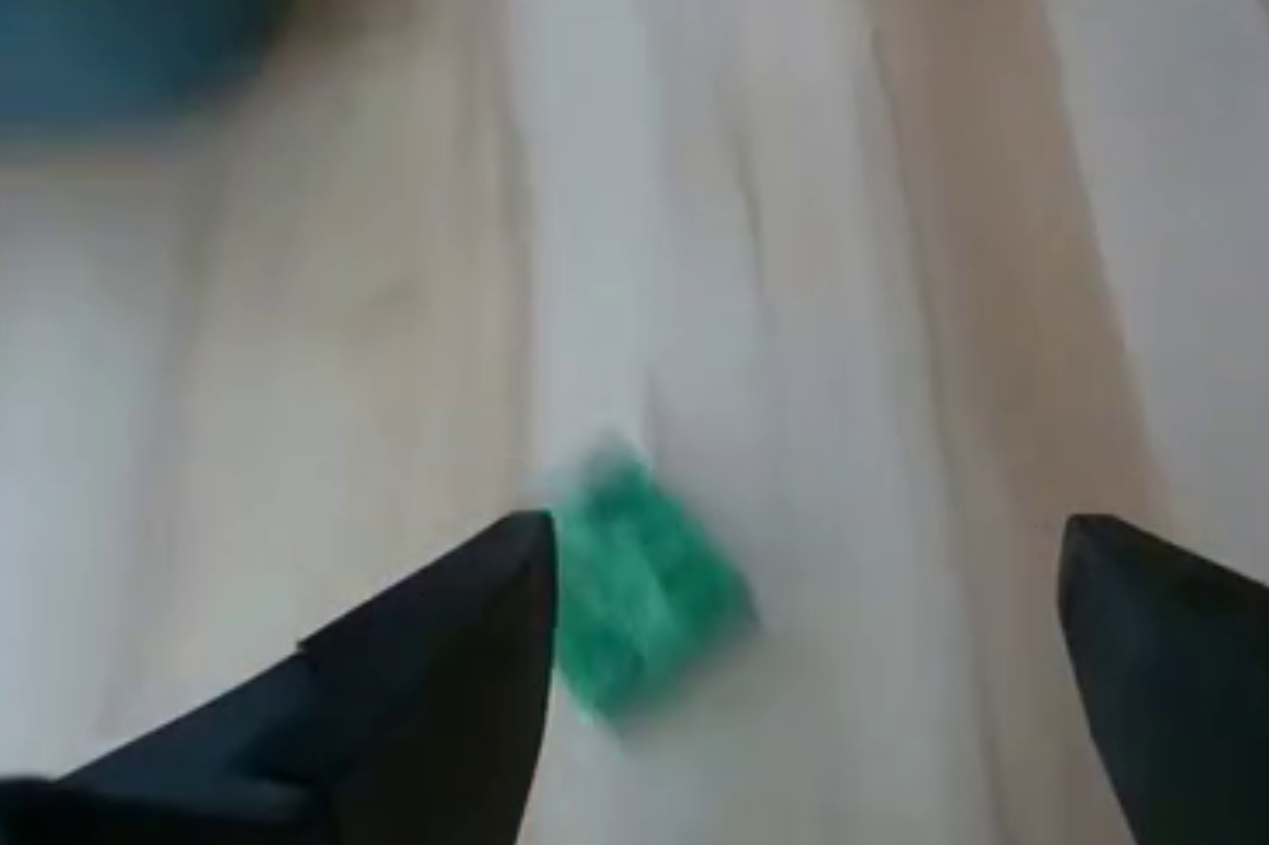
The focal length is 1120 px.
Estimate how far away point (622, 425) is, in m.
0.20
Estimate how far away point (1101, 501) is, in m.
0.19
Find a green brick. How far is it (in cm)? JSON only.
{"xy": [639, 584], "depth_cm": 16.8}
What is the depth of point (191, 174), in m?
0.23
